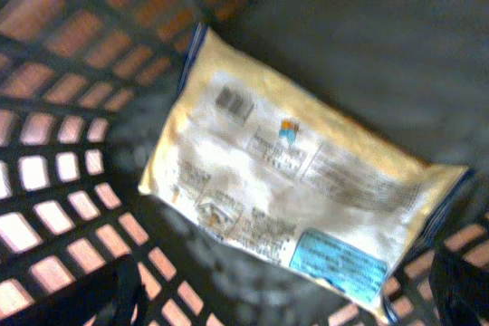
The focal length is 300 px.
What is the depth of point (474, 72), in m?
0.22
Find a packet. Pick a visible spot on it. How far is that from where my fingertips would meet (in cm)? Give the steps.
Where the fingertips would meet: at (284, 267), depth ≈ 9.5 cm
Packet: at (305, 193), depth ≈ 21.3 cm
Ahead = object depth - fingertip depth = 21.3 - 9.5 = 11.8 cm
Right of the fingertips ≈ 1.4 cm
Down from the fingertips ≈ -1.2 cm
Total distance = sqrt(ahead^2 + right^2 + down^2) = sqrt(11.8^2 + 1.4^2 + (-1.2)^2) = 11.9 cm
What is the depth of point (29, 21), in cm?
12.5
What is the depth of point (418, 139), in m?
0.23
